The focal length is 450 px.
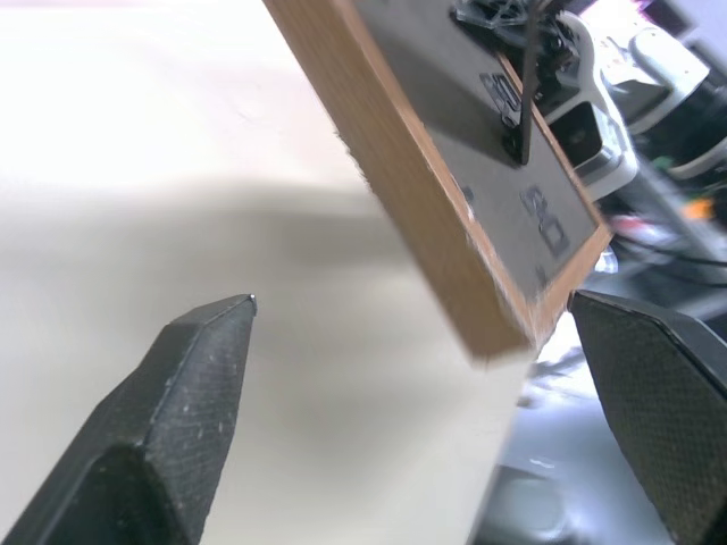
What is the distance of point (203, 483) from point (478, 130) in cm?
13.4

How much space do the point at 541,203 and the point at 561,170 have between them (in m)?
0.046

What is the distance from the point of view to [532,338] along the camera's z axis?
0.111 metres

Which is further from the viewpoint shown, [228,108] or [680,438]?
[228,108]

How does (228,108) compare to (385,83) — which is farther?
(228,108)

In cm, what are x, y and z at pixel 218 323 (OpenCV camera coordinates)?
(-2.6, 0.9, 8.0)

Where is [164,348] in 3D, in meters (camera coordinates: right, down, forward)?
(-0.031, 0.012, 0.070)

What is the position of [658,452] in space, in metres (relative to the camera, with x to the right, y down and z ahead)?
(0.047, 0.029, 0.071)

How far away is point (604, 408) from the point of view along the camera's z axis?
0.088 metres

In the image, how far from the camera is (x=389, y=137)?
11.4 cm

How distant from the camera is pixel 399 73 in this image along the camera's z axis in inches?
4.74

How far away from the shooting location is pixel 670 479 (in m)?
0.068

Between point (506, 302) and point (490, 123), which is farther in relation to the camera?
point (490, 123)

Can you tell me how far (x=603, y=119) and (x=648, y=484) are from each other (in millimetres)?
200

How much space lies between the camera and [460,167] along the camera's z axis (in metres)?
0.125

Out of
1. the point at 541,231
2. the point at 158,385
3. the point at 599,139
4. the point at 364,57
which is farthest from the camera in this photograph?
the point at 599,139

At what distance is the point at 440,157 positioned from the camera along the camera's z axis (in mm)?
117

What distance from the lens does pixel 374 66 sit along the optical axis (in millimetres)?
111

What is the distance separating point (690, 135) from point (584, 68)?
128 millimetres

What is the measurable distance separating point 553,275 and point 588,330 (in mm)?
54

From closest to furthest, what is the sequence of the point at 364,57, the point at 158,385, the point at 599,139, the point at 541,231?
the point at 158,385 < the point at 364,57 < the point at 541,231 < the point at 599,139

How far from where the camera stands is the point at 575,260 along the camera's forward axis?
0.170 meters

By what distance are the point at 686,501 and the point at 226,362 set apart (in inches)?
3.02
